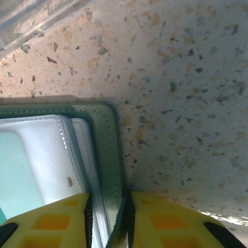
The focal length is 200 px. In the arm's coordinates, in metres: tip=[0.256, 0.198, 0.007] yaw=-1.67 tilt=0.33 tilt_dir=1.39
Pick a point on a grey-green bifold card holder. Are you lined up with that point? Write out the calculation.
Grey-green bifold card holder: at (106, 134)
Spot straight below the gripper: (109, 201)
Error right in the picture ~ 0.000 m
Error up in the picture ~ 0.035 m
Picture right, in the arm's axes = (cos(yaw), sin(yaw)) = (cos(-1.67), sin(-1.67)) = (-0.099, -0.995)
Picture up, in the arm's axes = (-sin(yaw), cos(yaw)) = (0.995, -0.099)
Move = error right * picture right + error up * picture up = 0.000 * (-0.099, -0.995) + 0.035 * (0.995, -0.099) = (0.035, -0.003) m
Target = tip + move = (0.256, 0.198) + (0.035, -0.003) = (0.291, 0.195) m
Length of the move = sqrt(0.035**2 + (-0.003)**2) = 0.035 m
Lined up (within 0.02 m)? 0.035 >= 0.02, so no
